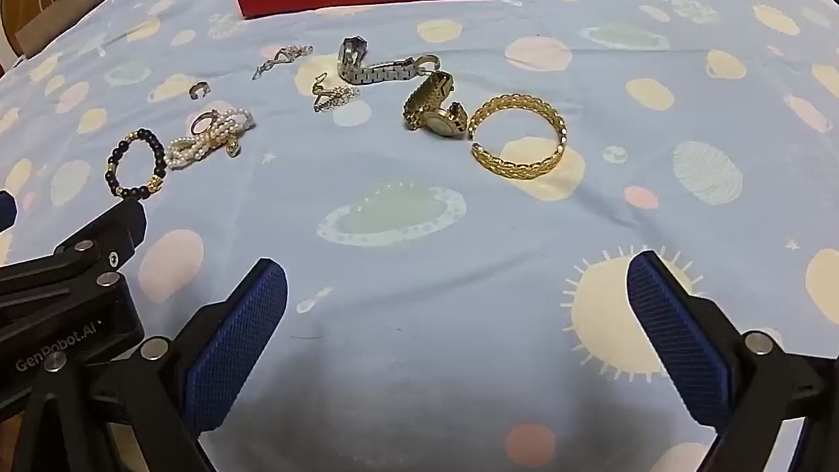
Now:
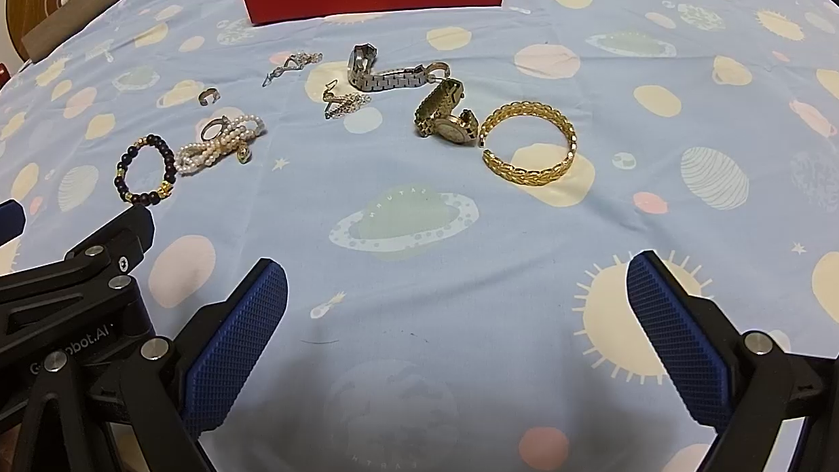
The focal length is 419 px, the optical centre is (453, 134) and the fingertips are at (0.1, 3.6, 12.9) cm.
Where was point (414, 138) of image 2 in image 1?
[403, 131]
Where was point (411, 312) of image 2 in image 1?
[399, 307]
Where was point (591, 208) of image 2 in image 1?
[581, 202]
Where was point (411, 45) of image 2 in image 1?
[402, 37]
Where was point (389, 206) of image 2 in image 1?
[377, 200]
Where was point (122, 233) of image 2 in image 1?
[113, 228]
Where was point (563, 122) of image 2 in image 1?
[553, 115]
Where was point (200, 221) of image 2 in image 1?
[189, 215]
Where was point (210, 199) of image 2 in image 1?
[200, 193]
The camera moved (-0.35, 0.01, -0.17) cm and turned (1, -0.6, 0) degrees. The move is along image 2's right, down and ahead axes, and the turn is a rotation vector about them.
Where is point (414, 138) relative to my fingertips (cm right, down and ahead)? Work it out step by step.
Same point in image 1: (403, 131)
Lens distortion: small
Corrected for the turn = (403, 131) rotated by (-1, 0.6, 0) degrees = (407, 138)
Shift in x = 407 - 414 = -7 px, too small to triangulate
Estimated depth ≈ 24.8 cm
Right of the camera = (x - centre x) * depth / focal length = (414 - 453) * 24.8 / 419 = -2.3 cm
Down from the camera = (y - centre y) * depth / focal length = (138 - 134) * 24.8 / 419 = 0.2 cm
Offset = (right, down, depth) - fingertips = (-2.3, 0.2, 24.8) - (0.1, 3.6, 12.9) = (-2.4, -3.4, 11.9) cm
Is that point where the fingertips would close? no
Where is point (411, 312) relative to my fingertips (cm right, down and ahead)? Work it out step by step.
Same point in image 1: (399, 307)
Lens distortion: small
Corrected for the turn = (399, 307) rotated by (-1, 0.6, 0) degrees = (403, 315)
Shift in x = 403 - 411 = -8 px, too small to triangulate
Estimated depth ≈ 17.2 cm
Right of the camera ≈ -1.8 cm
Down from the camera ≈ 7.8 cm
Offset = (right, down, depth) - fingertips = (-1.8, 7.8, 17.2) - (0.1, 3.6, 12.9) = (-1.9, 4.2, 4.3) cm
Is that point where the fingertips would close? no
